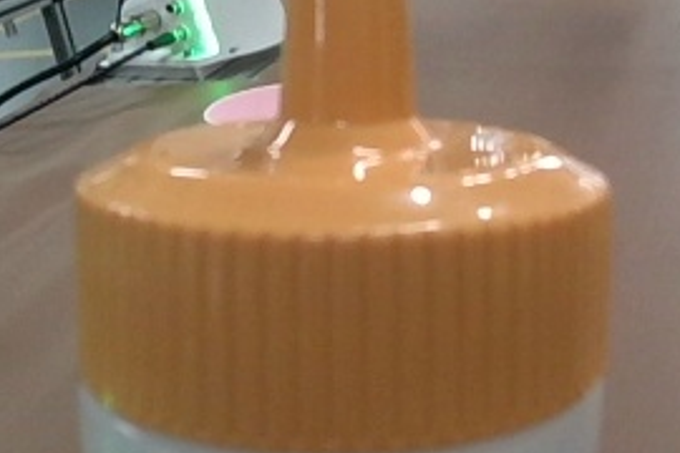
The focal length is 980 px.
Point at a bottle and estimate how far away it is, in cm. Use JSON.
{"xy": [348, 381], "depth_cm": 7.3}
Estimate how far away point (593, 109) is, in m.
0.821
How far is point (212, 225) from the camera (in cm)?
7.4
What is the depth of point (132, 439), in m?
0.077
